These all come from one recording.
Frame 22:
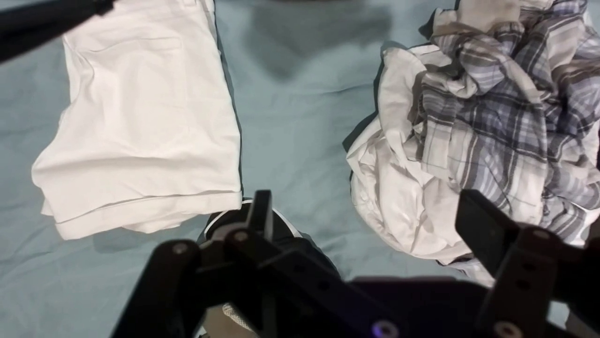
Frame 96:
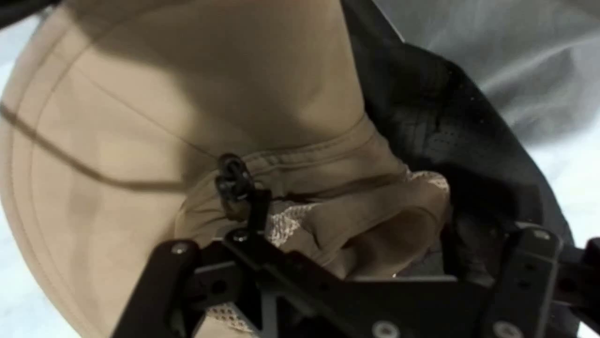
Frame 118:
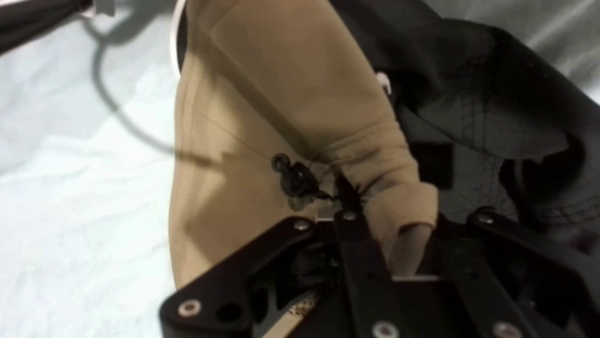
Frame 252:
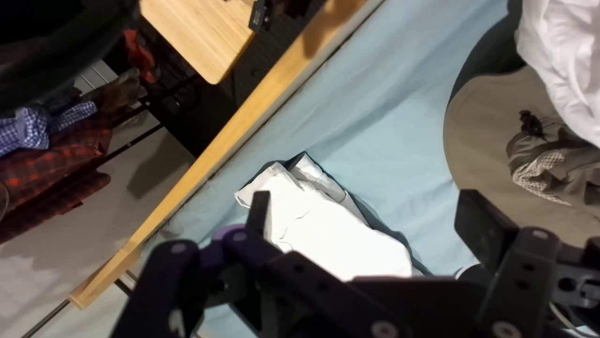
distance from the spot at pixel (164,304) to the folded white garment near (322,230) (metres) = 0.478
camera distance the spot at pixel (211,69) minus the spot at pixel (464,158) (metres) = 0.096
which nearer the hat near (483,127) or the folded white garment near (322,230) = hat
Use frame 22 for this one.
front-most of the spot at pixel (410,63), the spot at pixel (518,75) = spot at pixel (518,75)
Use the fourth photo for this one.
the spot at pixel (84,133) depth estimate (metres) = 0.972
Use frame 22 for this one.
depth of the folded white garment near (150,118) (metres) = 0.469
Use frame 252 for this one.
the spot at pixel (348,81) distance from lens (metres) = 0.404
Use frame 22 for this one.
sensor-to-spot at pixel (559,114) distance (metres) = 0.363
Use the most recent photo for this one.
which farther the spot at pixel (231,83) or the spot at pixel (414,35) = spot at pixel (231,83)
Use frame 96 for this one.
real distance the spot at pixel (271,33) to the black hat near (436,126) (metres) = 0.093
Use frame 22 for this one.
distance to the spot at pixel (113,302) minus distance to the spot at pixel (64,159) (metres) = 0.144
